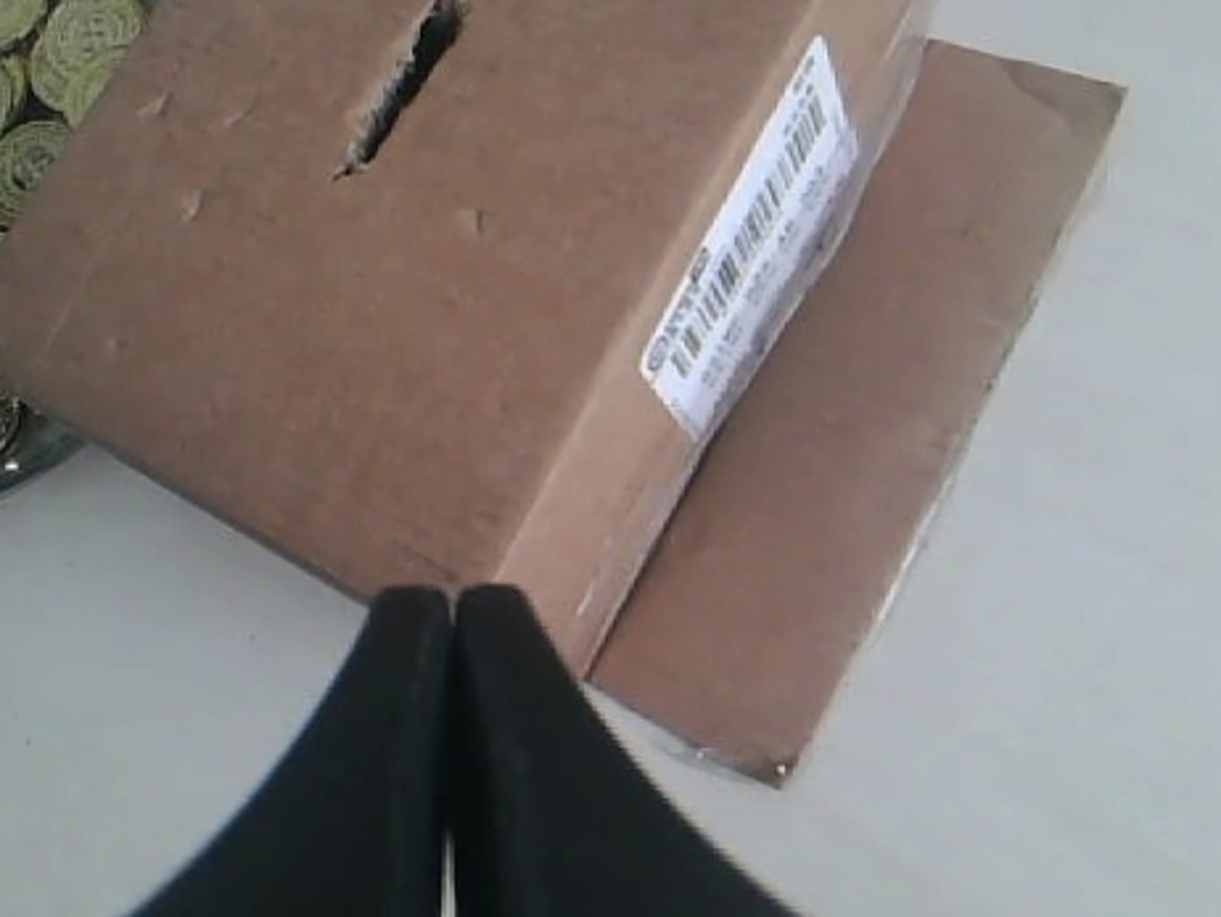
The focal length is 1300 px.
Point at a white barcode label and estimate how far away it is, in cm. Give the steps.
Location: (704, 339)
Opposite edges: (669, 406), (840, 87)
Span in the image = √((840 - 669)² + (406 - 87)²) = 362 px
Physical span ≈ 7.6 cm
Depth = focal length × physical span / span in the image = 1300 × 7.6 / 362 = 27.3 cm
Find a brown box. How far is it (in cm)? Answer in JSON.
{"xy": [387, 307], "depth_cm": 25.0}
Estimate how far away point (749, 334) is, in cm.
28.2
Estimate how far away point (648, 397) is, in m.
0.252
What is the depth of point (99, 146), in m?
0.283
